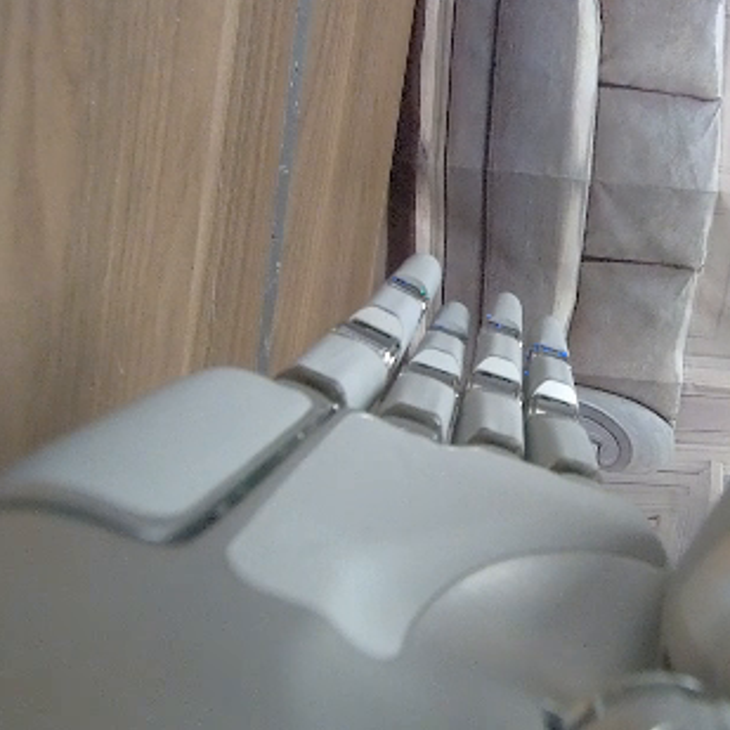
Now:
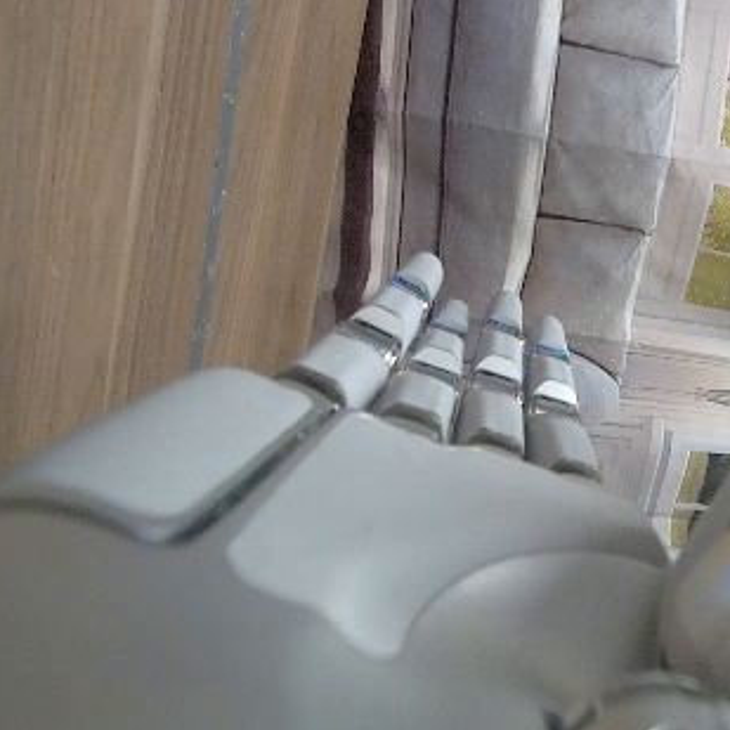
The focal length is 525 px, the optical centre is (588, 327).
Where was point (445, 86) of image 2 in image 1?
[485, 137]
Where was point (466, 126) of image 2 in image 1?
[508, 175]
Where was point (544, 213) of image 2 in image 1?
[588, 256]
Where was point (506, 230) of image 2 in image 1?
[550, 275]
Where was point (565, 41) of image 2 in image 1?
[604, 83]
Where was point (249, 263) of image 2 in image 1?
[302, 331]
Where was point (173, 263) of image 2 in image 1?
[232, 341]
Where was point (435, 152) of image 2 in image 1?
[478, 203]
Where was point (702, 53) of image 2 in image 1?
out of view
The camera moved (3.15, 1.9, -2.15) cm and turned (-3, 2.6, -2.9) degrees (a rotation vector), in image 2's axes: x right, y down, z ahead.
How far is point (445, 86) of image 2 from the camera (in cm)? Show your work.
Same point in image 1: (485, 137)
Lens distortion: small, but non-square pixels can throw off triangulation
Depth ≈ 60.6 cm
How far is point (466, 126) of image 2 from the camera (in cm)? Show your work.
Same point in image 1: (508, 175)
Lens distortion: small, but non-square pixels can throw off triangulation
Depth ≈ 61.4 cm
